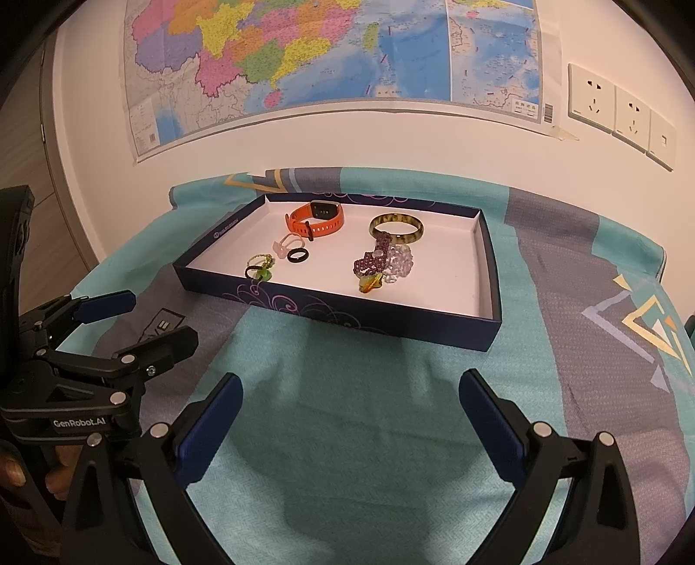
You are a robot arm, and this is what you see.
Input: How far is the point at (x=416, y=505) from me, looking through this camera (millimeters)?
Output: Close to 103 mm.
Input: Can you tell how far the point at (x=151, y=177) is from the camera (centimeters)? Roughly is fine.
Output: Its depth is about 52 cm.
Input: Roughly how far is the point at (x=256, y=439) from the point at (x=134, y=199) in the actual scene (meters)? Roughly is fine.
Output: Estimated: 0.89 m.
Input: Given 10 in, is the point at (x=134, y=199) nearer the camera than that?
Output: No.
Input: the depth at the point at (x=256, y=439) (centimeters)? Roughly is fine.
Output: Roughly 14 cm from the viewpoint.
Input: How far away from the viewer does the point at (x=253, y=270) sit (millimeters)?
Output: Close to 261 mm.
